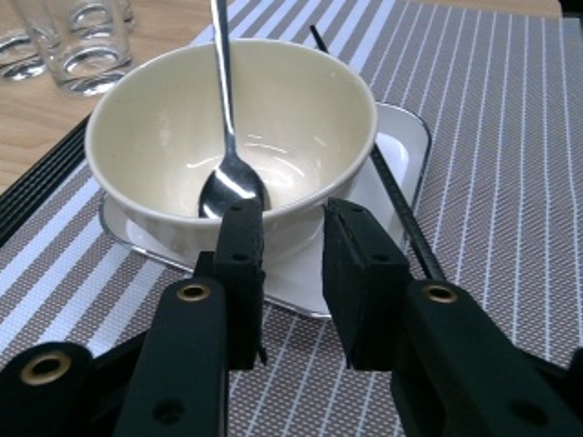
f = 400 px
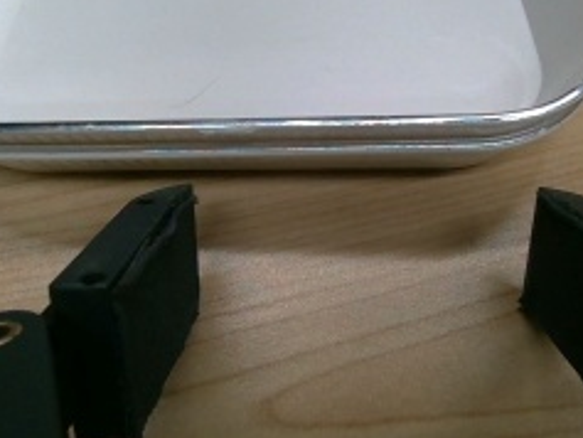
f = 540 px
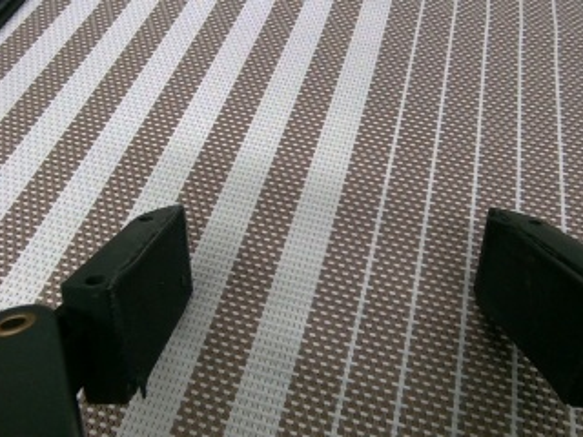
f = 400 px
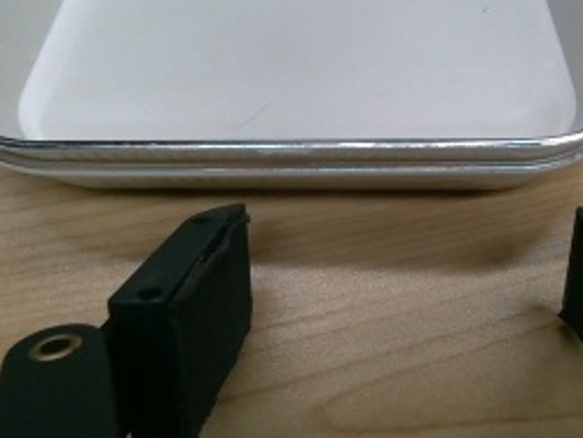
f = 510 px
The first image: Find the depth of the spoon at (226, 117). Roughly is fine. 20 cm.
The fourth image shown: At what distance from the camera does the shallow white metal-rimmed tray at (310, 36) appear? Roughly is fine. 14 cm.
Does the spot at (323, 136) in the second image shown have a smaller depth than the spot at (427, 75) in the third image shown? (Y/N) Y.
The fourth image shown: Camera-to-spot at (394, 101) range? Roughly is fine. 13 cm.
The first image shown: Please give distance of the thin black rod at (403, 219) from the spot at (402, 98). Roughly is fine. 13 cm.
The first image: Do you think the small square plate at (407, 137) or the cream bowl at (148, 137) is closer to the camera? The cream bowl.
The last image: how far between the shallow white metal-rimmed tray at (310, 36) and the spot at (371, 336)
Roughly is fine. 8 cm.
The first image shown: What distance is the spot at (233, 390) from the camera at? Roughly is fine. 16 cm.
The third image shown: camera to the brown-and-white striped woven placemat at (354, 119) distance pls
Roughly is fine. 13 cm.
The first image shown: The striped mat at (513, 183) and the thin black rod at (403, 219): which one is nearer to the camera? The thin black rod.
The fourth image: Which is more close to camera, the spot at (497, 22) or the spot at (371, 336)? The spot at (371, 336).
